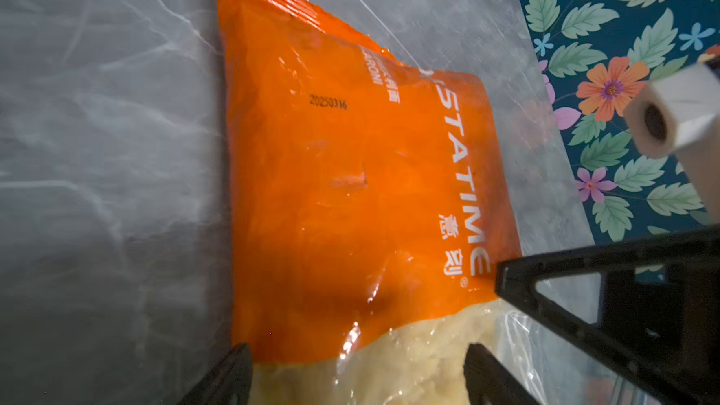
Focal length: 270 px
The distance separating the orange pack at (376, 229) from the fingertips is five centimetres.
